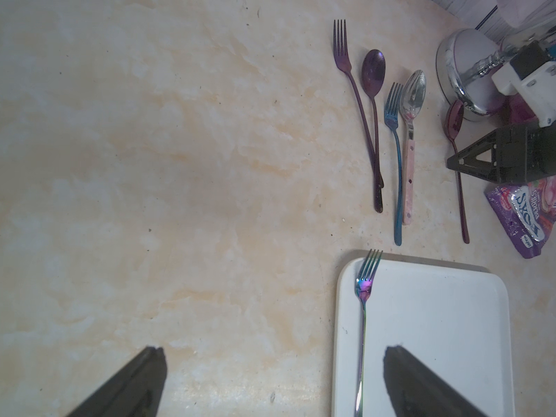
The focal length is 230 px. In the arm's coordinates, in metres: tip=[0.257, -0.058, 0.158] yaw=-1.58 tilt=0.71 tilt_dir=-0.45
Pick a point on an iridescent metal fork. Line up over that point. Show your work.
Iridescent metal fork: pixel (364, 287)
Spot straight below the gripper: (214, 294)
Error right in the picture ≈ 0.170 m
Error up in the picture ≈ 0.000 m
Picture right, in the arm's axes = (cos(yaw), sin(yaw)) = (cos(-1.58), sin(-1.58)) = (-0.009, -1.000)
Picture up, in the arm's axes = (-sin(yaw), cos(yaw)) = (1.000, -0.009)
Move = error right · picture right + error up · picture up = 0.170 · (-0.009, -1.000) + 0.000 · (1.000, -0.009) = (-0.002, -0.170) m
New position = tip + move = (0.257, -0.058) + (-0.002, -0.170) = (0.255, -0.228) m
Distance to move = √((-0.002)² + (-0.170)²) = 0.170 m
Already lined up (within 0.02 m)? 0.170 ≥ 0.02, so no
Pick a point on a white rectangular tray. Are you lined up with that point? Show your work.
White rectangular tray: pixel (431, 343)
Spot straight below the gripper: (214, 294)
Error right in the picture ≈ 0.281 m
Error up in the picture ≈ -0.072 m
Picture right, in the arm's axes = (cos(yaw), sin(yaw)) = (cos(-1.58), sin(-1.58)) = (-0.009, -1.000)
Picture up, in the arm's axes = (-sin(yaw), cos(yaw)) = (1.000, -0.009)
Move = error right · picture right + error up · picture up = 0.281 · (-0.009, -1.000) + (-0.072) · (1.000, -0.009) = (-0.075, -0.280) m
New position = tip + move = (0.257, -0.058) + (-0.075, -0.280) = (0.182, -0.338) m
Distance to move = √((-0.075)² + (-0.280)²) = 0.290 m
Lined up (within 0.02 m)? 0.290 ≥ 0.02, so no
